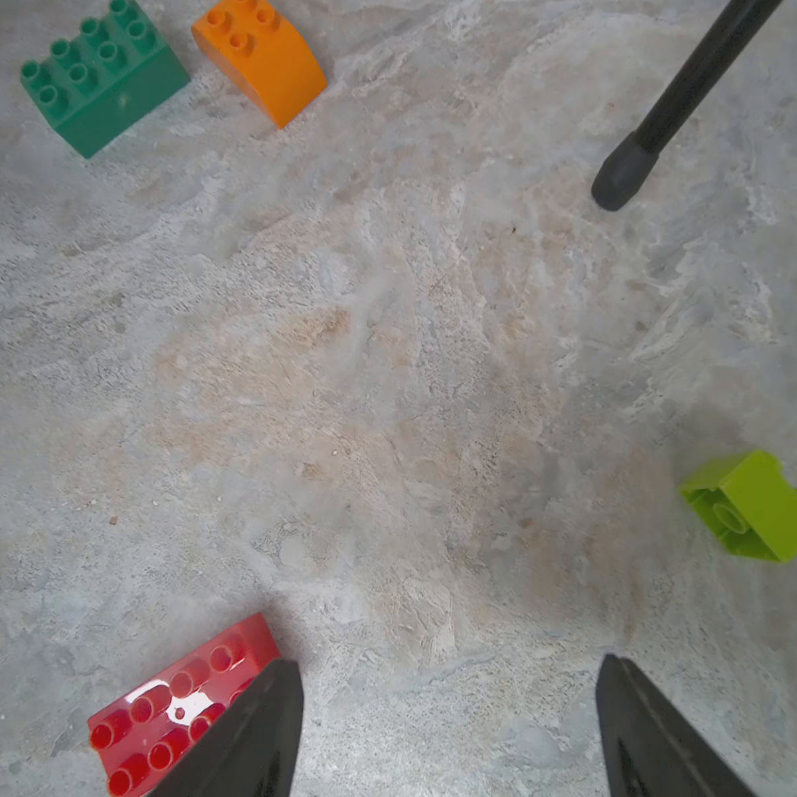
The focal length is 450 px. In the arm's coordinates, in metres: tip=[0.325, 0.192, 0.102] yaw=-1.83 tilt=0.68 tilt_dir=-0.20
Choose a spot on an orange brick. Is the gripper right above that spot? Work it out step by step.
Orange brick: at (251, 42)
Where the gripper would land: (459, 605)
Gap right in the picture: about -0.094 m
Gap up in the picture: about 0.230 m
Picture right, in the arm's axes = (cos(yaw), sin(yaw)) = (cos(-1.83), sin(-1.83)) = (-0.256, -0.967)
Picture up, in the arm's axes = (-sin(yaw), cos(yaw)) = (0.967, -0.256)
Move = gap right * picture right + gap up * picture up = -0.094 * (-0.256, -0.967) + 0.230 * (0.967, -0.256) = (0.246, 0.032) m
Goal = tip + move = (0.325, 0.192) + (0.246, 0.032) = (0.571, 0.224) m
Length of the move = sqrt(0.246^2 + 0.032^2) = 0.248 m
Lined up (within 0.02 m)? 0.248 >= 0.02, so no
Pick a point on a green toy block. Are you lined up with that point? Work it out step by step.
Green toy block: at (105, 76)
Where the gripper would land: (459, 605)
Gap right in the picture: about -0.162 m
Gap up in the picture: about 0.217 m
Picture right, in the arm's axes = (cos(yaw), sin(yaw)) = (cos(-1.83), sin(-1.83)) = (-0.256, -0.967)
Picture up, in the arm's axes = (-sin(yaw), cos(yaw)) = (0.967, -0.256)
Move = gap right * picture right + gap up * picture up = -0.162 * (-0.256, -0.967) + 0.217 * (0.967, -0.256) = (0.251, 0.101) m
Goal = tip + move = (0.325, 0.192) + (0.251, 0.101) = (0.576, 0.293) m
Length of the move = sqrt(0.251^2 + 0.101^2) = 0.271 m
Lined up (within 0.02 m)? 0.271 >= 0.02, so no
